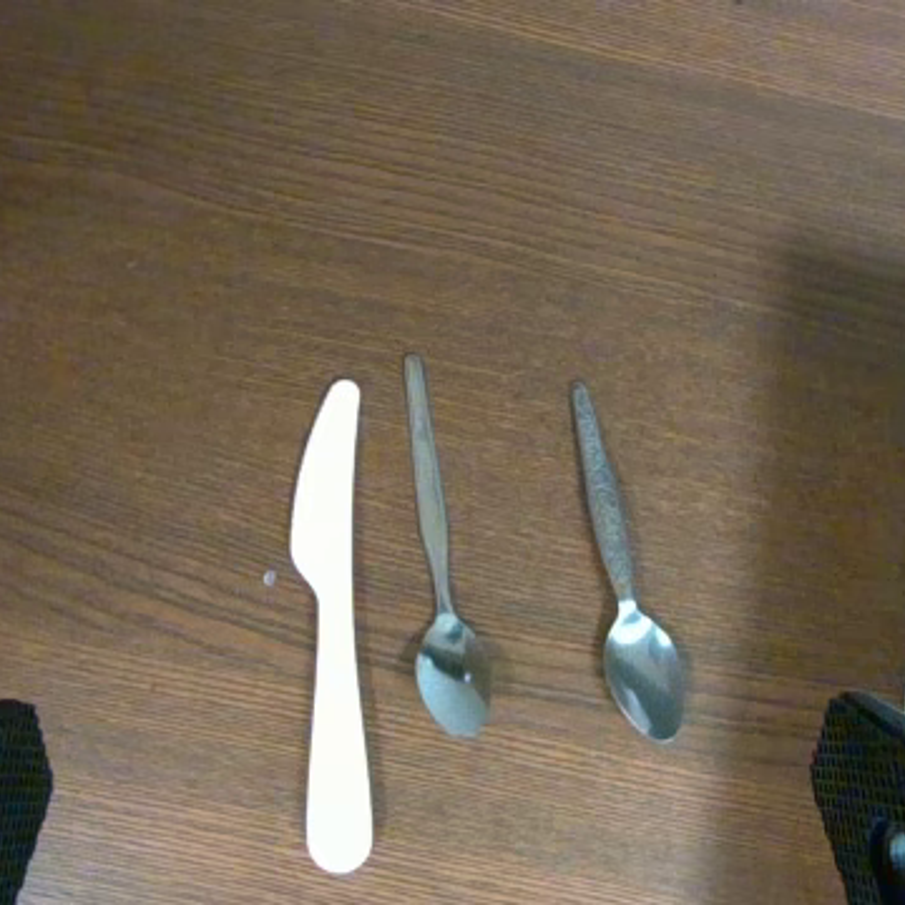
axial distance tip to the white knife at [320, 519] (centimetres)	19.2
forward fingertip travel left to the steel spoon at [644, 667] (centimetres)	16.3
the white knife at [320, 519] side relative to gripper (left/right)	left
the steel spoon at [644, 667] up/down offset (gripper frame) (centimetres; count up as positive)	-12.8
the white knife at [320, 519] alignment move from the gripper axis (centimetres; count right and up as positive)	-4.3, -8.3
